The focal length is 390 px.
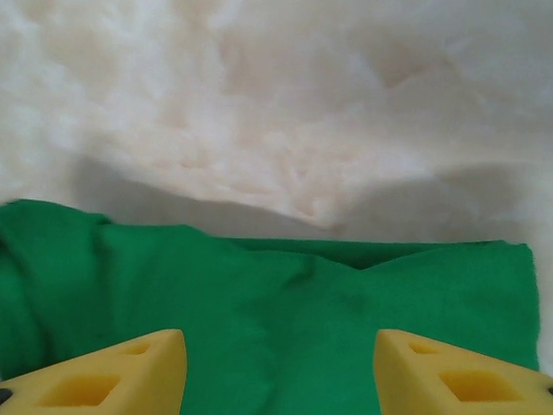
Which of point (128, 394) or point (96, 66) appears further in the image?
point (96, 66)

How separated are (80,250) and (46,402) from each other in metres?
0.16

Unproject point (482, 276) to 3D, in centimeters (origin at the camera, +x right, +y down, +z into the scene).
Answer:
(7.6, 2.5, 14.1)

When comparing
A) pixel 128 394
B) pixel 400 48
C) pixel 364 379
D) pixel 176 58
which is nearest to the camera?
pixel 128 394

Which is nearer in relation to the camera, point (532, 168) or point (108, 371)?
point (108, 371)

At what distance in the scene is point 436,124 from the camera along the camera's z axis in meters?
0.18

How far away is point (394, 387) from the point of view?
0.262 feet

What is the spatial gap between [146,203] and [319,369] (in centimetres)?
14.5

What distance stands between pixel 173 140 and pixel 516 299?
192mm

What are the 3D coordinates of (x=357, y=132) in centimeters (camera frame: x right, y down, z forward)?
(4.1, -3.8, 19.6)

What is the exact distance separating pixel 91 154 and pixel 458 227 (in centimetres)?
22.6

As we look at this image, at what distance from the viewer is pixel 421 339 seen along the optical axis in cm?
8.3

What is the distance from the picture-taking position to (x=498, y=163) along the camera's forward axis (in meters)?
0.17

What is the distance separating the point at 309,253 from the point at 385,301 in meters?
0.06

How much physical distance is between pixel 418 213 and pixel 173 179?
0.462 feet

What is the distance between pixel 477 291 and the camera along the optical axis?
0.463 ft

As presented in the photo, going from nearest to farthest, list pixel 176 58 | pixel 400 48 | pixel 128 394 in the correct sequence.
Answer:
pixel 128 394
pixel 400 48
pixel 176 58

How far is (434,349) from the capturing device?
79mm

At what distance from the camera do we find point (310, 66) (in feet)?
0.67

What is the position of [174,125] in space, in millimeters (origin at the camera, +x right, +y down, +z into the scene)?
(-62, -50, 233)

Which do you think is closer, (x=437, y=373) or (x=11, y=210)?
(x=437, y=373)

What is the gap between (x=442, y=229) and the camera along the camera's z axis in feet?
0.60

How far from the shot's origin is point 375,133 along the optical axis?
0.19 m
